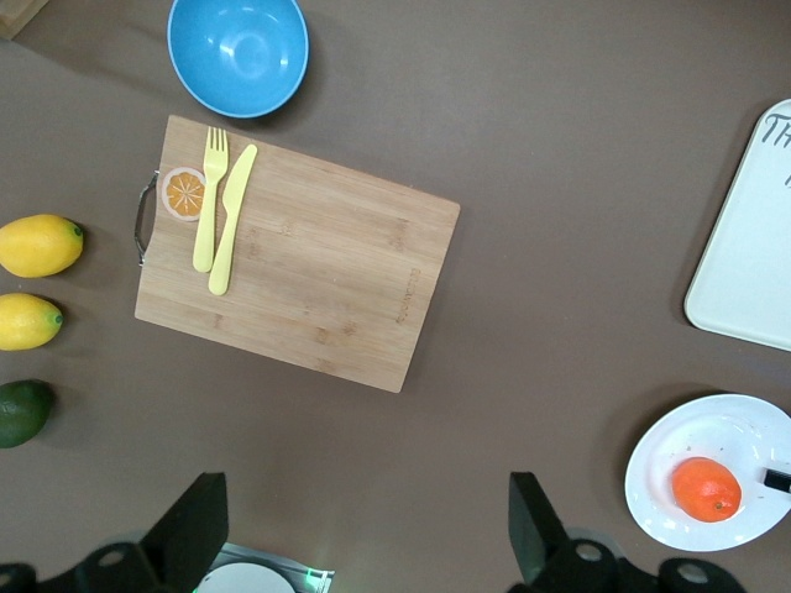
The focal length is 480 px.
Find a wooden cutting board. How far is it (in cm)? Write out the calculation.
Pixel: (341, 247)
Endpoints: (155, 217), (431, 299)
Span in pixels = √((431 − 155)² + (299 − 217)²) = 288 px
Real span ≈ 32.6 cm
Distance from the camera = focal length × real span / span in pixels = 480 × 32.6 / 288 = 54.3 cm
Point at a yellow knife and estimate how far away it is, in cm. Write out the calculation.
Pixel: (237, 179)
Endpoints: (214, 293), (245, 149)
Span in pixels = √((245 − 214)² + (293 − 149)²) = 147 px
Real span ≈ 16.6 cm
Distance from the camera = focal length × real span / span in pixels = 480 × 16.6 / 147 = 54.2 cm
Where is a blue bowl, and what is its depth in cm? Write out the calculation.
Pixel: (237, 50)
Endpoints: (172, 59), (307, 59)
Span in pixels = 307 − 172 = 135 px
Real span ≈ 13.0 cm
Distance from the camera = focal length × real span / span in pixels = 480 × 13.0 / 135 = 46.2 cm
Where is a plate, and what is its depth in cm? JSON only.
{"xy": [739, 431], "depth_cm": 61.0}
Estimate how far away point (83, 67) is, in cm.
51.2
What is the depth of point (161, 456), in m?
0.62
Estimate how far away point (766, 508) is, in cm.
63.0
